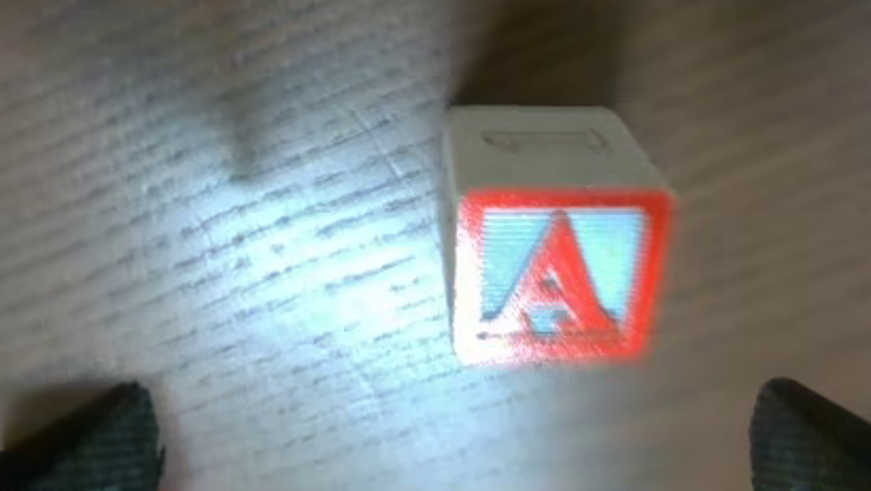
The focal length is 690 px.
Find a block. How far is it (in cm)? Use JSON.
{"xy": [561, 200], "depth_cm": 9.2}
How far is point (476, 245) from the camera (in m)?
0.094
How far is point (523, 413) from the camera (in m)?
0.150
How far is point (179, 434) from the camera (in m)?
0.146
